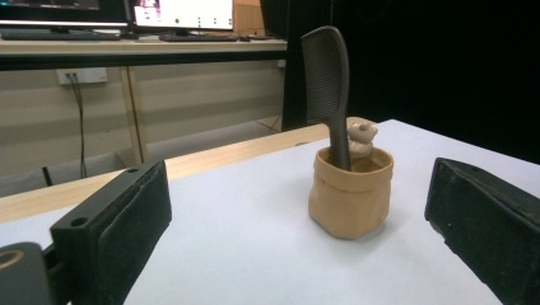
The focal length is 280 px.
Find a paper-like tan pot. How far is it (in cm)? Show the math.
Location: (349, 196)
Endpoints: (312, 188), (388, 196)
Apparent size = sqrt((388 - 312)^2 + (196 - 188)^2) = 76 px
Real size: about 7.3 cm
Distance from the camera = focal length * real size / apparent size = 280 * 7.3 / 76 = 26.9 cm
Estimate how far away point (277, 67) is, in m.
1.766
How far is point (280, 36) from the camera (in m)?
2.025
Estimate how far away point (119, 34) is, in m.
1.418
